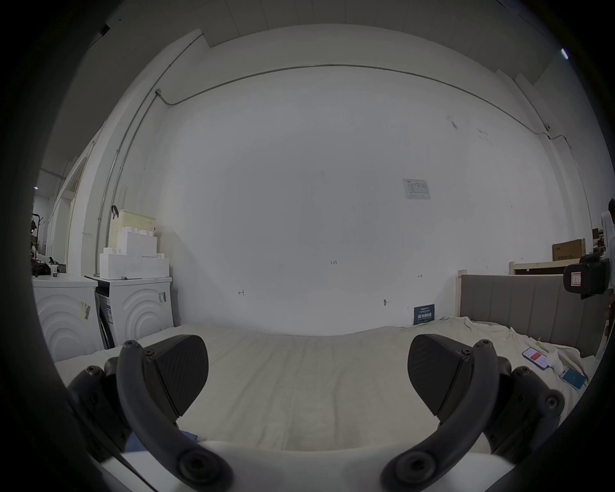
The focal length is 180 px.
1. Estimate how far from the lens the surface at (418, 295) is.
about 1075 mm
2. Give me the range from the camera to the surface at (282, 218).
about 1223 mm
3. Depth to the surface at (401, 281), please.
about 1101 mm
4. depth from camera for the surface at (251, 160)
about 1301 mm
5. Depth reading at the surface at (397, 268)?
about 1113 mm
